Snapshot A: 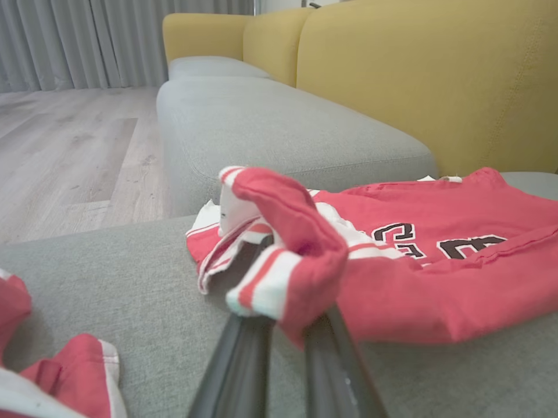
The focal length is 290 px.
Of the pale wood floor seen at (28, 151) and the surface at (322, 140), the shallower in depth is the surface at (322, 140).
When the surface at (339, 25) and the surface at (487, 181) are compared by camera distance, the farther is the surface at (339, 25).
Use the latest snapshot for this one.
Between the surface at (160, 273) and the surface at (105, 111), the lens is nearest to the surface at (160, 273).
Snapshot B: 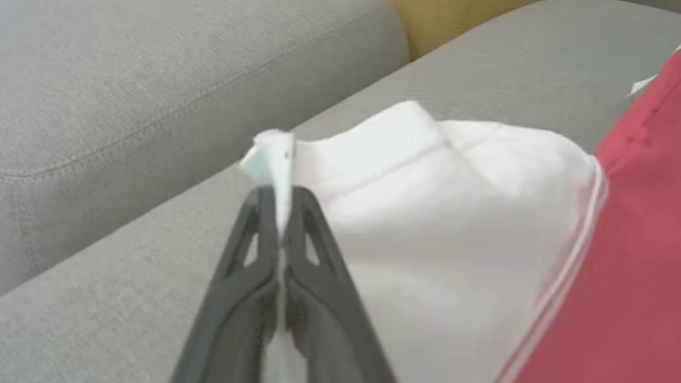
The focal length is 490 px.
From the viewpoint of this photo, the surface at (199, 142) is 448 mm away.
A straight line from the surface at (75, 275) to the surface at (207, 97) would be 238 mm long.
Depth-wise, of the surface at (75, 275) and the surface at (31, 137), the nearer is the surface at (75, 275).
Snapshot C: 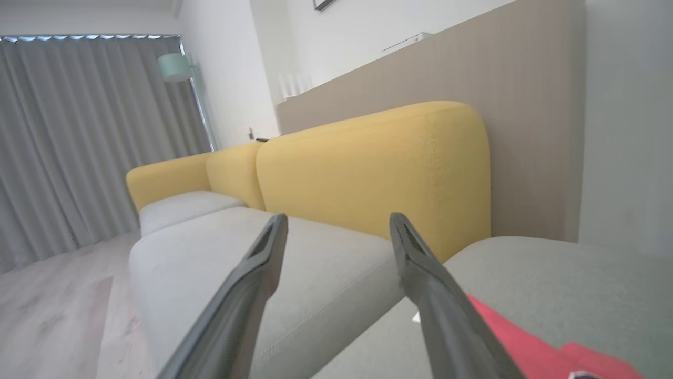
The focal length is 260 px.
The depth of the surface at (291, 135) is 1206 mm.
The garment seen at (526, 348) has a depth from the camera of 244 mm.
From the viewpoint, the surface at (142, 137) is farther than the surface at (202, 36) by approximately 421 mm.
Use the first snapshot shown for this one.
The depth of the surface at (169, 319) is 175 mm.
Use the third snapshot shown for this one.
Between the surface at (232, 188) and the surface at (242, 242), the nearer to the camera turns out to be the surface at (242, 242).
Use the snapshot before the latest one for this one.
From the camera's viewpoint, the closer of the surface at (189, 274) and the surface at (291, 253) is the surface at (291, 253).
